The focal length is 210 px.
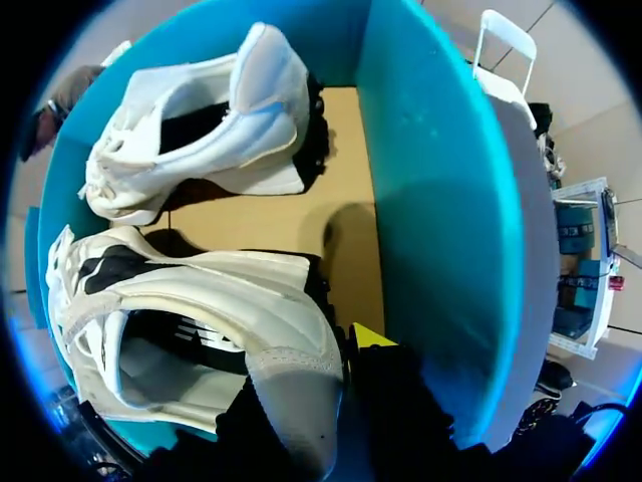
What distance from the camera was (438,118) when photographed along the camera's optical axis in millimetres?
64

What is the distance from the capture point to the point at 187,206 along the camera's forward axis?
0.172 meters

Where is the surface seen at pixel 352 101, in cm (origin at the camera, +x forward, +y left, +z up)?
(17.8, -1.7, 14.7)

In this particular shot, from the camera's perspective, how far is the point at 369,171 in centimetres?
17.8

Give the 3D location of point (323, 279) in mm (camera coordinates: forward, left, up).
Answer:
(173, 10, -27)

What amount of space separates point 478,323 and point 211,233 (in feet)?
0.673

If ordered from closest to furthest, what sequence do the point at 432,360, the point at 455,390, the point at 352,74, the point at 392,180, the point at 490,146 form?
the point at 490,146, the point at 455,390, the point at 432,360, the point at 392,180, the point at 352,74

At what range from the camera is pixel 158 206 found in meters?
0.157

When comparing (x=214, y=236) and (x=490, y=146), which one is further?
(x=214, y=236)

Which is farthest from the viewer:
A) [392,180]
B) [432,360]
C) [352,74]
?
[352,74]

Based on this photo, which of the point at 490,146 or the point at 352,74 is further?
the point at 352,74

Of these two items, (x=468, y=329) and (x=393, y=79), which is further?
(x=393, y=79)

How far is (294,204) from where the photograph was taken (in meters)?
0.176

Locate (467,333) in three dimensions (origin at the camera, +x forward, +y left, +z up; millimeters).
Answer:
(62, -49, -32)

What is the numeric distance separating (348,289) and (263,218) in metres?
0.095

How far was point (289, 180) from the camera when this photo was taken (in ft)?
0.509

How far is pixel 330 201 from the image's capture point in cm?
17.7

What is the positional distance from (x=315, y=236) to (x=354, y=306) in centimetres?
6.9

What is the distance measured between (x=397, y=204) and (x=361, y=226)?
54 millimetres

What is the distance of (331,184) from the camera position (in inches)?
6.96

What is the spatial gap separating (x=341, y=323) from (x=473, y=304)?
5.22 inches

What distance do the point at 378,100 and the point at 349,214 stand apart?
0.096 metres

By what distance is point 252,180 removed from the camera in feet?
0.483
